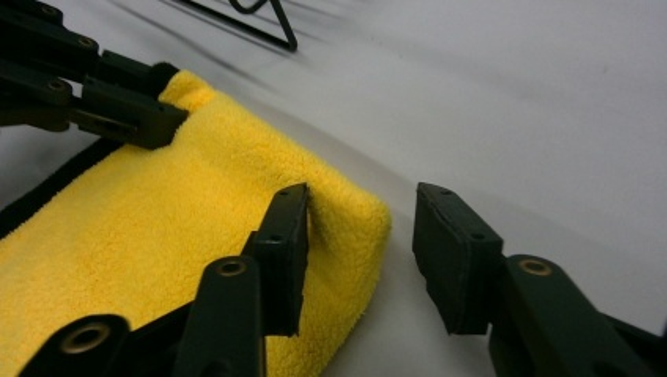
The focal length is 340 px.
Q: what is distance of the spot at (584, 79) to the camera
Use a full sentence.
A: Seen from the camera, the spot at (584, 79) lies at a depth of 0.135 meters.
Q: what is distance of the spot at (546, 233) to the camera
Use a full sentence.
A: Seen from the camera, the spot at (546, 233) lies at a depth of 0.111 meters.
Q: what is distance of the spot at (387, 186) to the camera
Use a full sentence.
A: Seen from the camera, the spot at (387, 186) lies at a depth of 0.134 meters.
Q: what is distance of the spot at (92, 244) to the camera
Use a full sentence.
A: Seen from the camera, the spot at (92, 244) lies at a depth of 0.120 meters.
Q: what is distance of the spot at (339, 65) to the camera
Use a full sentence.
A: Seen from the camera, the spot at (339, 65) lies at a depth of 0.173 meters.
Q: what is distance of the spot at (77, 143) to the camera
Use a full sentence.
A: Seen from the camera, the spot at (77, 143) lies at a depth of 0.194 meters.
